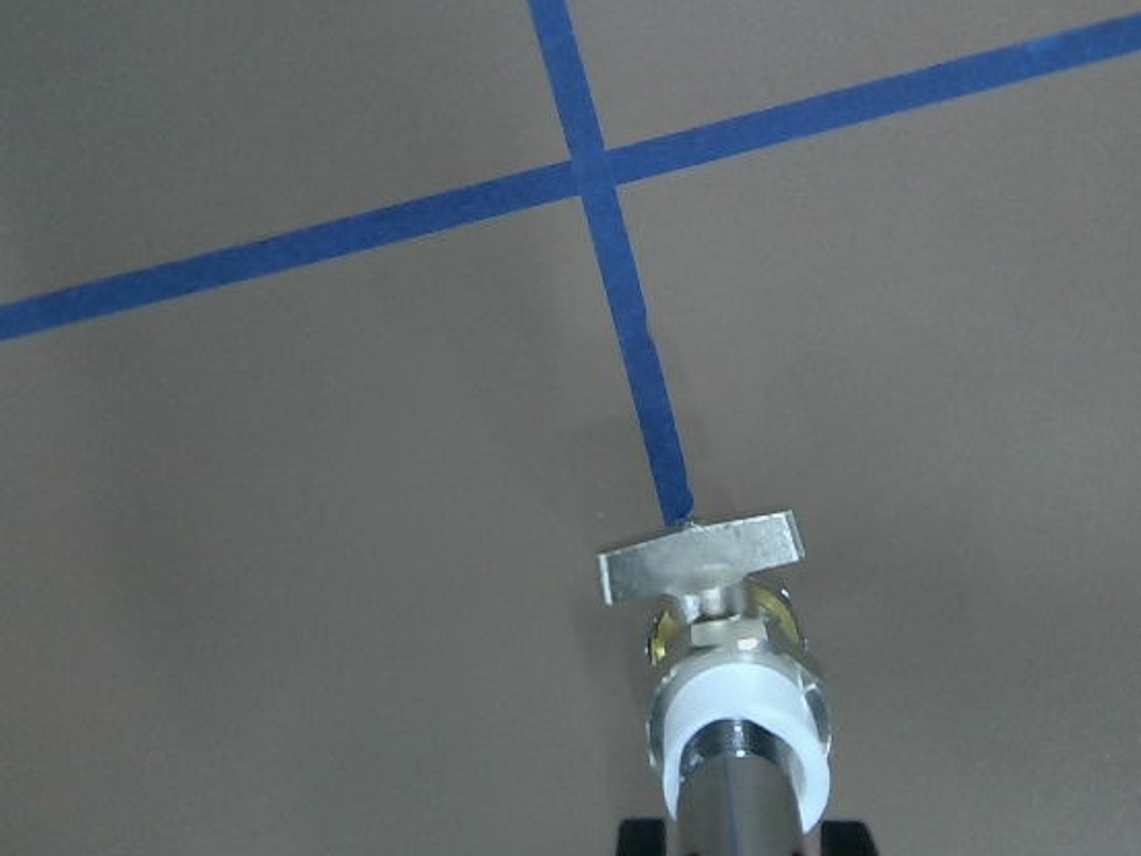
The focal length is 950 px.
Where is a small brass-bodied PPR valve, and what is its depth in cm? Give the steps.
Position in the image: (723, 646)
Edges: (650, 706), (820, 680)
Apparent span = √((820 − 650)² + (706 − 680)²) = 172 px
True span ≈ 3.6 cm
Distance = focal length × true span / apparent span = 950 × 3.6 / 172 = 19.9 cm
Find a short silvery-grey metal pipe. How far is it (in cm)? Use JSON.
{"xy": [743, 803], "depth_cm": 16.1}
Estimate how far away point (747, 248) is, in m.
0.267
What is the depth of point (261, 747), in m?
0.292
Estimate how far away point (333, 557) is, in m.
0.282
